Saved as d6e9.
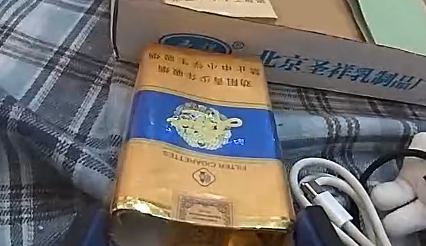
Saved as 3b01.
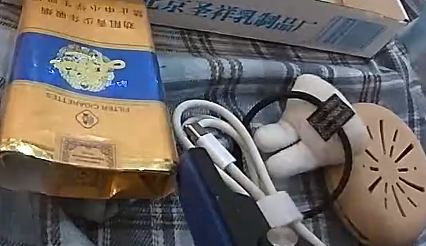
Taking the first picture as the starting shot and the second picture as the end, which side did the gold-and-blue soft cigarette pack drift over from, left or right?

right

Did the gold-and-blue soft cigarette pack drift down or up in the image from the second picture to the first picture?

down

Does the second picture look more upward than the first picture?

no

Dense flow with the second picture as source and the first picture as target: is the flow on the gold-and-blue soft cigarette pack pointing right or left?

right

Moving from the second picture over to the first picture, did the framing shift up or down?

up

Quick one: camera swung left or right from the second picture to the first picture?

left

